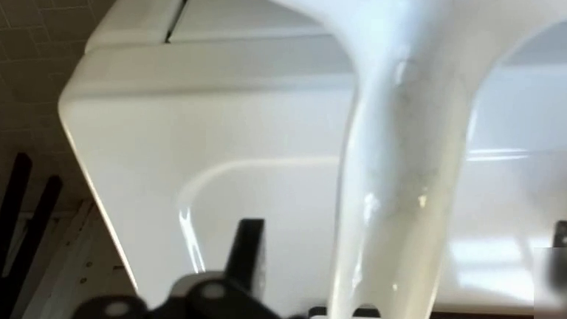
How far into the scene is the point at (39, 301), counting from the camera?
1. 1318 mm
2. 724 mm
1.
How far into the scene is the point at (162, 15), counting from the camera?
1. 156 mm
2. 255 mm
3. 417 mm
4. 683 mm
2.
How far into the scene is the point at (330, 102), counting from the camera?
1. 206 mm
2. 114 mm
1.
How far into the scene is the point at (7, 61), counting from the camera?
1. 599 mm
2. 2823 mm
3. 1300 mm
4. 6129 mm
3.
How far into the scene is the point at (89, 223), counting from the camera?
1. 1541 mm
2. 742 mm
1.
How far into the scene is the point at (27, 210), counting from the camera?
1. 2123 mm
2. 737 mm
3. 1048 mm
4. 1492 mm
4.
